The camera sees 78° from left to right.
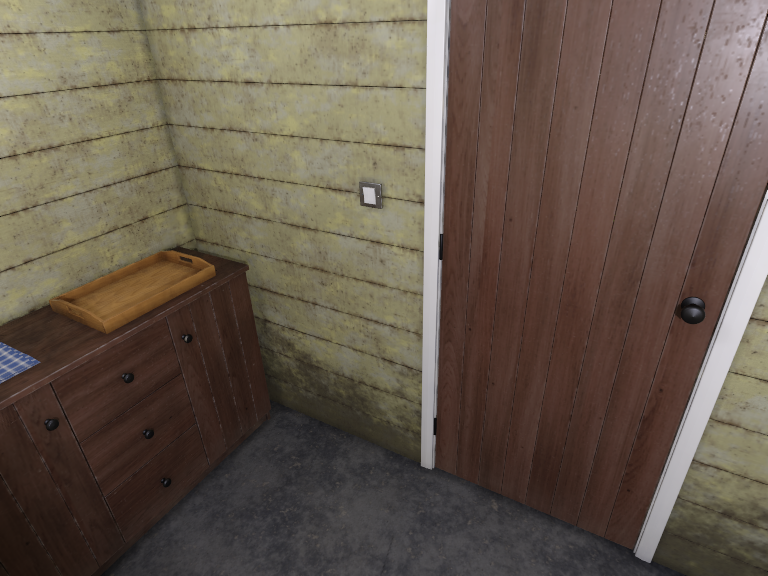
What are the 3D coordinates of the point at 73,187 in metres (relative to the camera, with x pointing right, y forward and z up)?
(-1.104, 1.692, 0.357)

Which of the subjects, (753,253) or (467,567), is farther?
(467,567)

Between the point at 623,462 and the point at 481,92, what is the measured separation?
1259 mm

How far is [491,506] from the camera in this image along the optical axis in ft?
6.223

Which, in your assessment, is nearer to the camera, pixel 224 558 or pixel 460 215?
pixel 460 215

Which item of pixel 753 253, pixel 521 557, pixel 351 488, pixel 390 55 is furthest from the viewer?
pixel 351 488

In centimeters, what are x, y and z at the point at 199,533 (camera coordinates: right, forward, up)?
(-70.9, 182.9, -94.4)

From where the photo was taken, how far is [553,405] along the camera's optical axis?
161.5 cm

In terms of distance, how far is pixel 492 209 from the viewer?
141.9cm

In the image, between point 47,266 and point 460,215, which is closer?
point 460,215

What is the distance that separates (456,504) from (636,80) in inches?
62.96

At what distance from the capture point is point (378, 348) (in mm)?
1911

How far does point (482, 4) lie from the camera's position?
119.6cm

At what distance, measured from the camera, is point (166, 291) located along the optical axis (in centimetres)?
168.1

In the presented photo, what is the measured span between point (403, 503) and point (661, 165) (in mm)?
1517

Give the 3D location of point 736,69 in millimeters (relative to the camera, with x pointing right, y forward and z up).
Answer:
(748, 1009, 464)

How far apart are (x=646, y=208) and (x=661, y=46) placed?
37.2 centimetres

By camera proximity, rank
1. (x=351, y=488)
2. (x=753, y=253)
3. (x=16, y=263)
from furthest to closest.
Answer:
(x=351, y=488)
(x=16, y=263)
(x=753, y=253)

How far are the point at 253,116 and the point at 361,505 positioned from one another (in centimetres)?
155.5

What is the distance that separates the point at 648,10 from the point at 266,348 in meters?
1.922

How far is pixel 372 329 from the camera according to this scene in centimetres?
188.2

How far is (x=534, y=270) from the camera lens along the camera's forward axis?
56.55 inches

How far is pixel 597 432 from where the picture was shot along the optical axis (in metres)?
1.574
